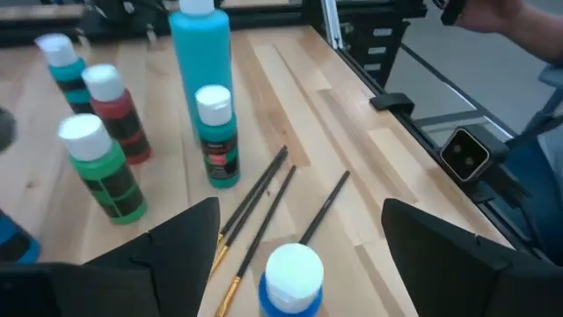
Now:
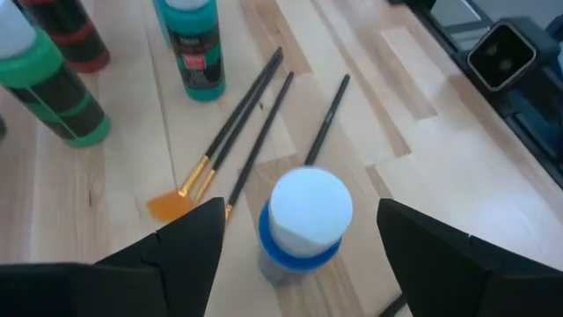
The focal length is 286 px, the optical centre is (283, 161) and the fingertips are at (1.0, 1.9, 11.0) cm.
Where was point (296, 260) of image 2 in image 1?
[287, 316]
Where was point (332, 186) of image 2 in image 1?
[311, 256]
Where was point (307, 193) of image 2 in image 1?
[293, 261]
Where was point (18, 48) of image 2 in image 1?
[100, 154]
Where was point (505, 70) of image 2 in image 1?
[469, 165]
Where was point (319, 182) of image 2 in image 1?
[301, 252]
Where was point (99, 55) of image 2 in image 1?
[144, 150]
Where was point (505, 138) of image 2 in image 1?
[478, 220]
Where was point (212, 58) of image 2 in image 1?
[231, 156]
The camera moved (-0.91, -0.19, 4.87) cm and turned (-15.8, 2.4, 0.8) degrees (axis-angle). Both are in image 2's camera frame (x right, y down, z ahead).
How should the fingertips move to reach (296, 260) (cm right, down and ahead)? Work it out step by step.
In image 1: (287, 316)
Lens distortion: small
Without the rotation = (287, 316) rotated by (15.8, -2.4, -0.8) degrees = (277, 225)
Disparity in y = 225 − 260 = -35 px
Pixels from centre = 225 − 161 = 64 px
Depth = (focal length × move down − pixels from centre × move ahead) / disparity = (286 × (-0.19) − 64 × 4.87) / (-35) = (-54.34 − 311.68) / (-35) = -366.02 / (-35) = 10.5 cm
Right of the camera = (x − centre x) × depth / focal length = (296 − 283) × 10.5 / 286 = 0.5 cm
Down from the camera = (y − centre y) × depth / focal length = (260 − 161) × 10.5 / 286 = 3.6 cm
Offset = (right, down, depth) − fingertips = (0.5, 3.6, 10.5) − (1.0, 1.9, 11.0) = (-0.5, 1.7, -0.5) cm
Would closing now pinch that exact spot? maybe
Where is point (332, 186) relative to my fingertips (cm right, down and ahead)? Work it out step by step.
In image 1: (311, 256)
Lens distortion: small
Without the rotation = (311, 256) rotated by (15.8, -2.4, -0.8) degrees = (299, 173)
Disparity in x = 299 − 332 = -33 px
Pixels from centre = 299 − 283 = 16 px
Depth = (focal length × move right − pixels from centre × move ahead) / disparity = (286 × (-0.91) − 16 × 4.87) / (-33) = (-260.26 − 77.92) / (-33) = -338.18 / (-33) = 10.2 cm
Right of the camera = (x − centre x) × depth / focal length = (332 − 283) × 10.2 / 286 = 1.7 cm
Down from the camera = (y − centre y) × depth / focal length = (186 − 161) × 10.2 / 286 = 0.9 cm
Offset = (right, down, depth) − fingertips = (1.7, 0.9, 10.2) − (1.0, 1.9, 11.0) = (0.7, -1.0, -0.8) cm
Would closing now pinch that exact spot? maybe
